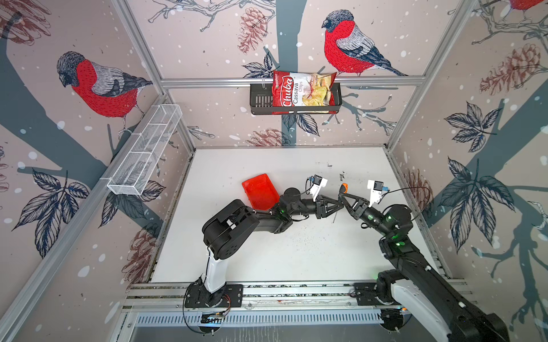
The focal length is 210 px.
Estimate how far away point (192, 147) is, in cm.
124.6
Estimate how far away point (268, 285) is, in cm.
78.0
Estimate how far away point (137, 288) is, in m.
0.780
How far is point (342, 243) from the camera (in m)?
0.867
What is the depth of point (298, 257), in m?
0.840
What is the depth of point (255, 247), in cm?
86.3
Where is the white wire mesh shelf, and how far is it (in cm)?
(149, 141), 82.7 cm
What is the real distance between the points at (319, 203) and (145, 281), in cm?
75.6
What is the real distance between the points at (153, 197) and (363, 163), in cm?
107.2
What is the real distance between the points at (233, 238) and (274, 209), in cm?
27.0
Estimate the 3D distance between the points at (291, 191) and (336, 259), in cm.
37.7
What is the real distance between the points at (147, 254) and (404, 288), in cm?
95.5
